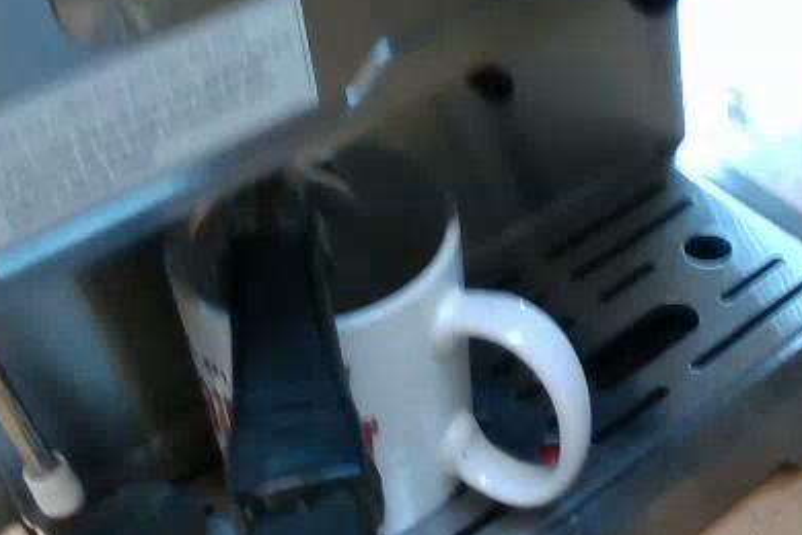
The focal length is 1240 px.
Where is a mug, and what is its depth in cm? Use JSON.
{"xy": [404, 305], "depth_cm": 32.9}
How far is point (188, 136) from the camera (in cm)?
22.7
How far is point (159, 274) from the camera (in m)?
0.378
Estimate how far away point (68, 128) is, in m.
0.210
